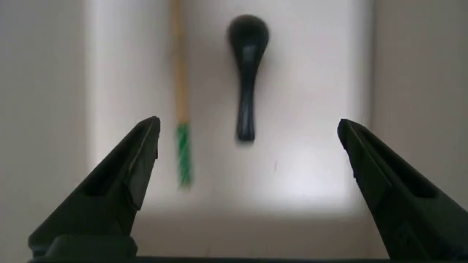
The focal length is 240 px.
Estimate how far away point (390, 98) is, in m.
0.228
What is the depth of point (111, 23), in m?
0.259
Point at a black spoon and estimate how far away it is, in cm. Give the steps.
Pixel: (247, 28)
Edge pixels: (248, 15), (248, 141)
Apparent size = 141 − 15 = 126 px
Real size ≈ 13.6 cm
Depth = focal length × real size ÷ apparent size = 240 × 13.6 ÷ 126 = 25.9 cm
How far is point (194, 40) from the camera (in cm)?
26.5
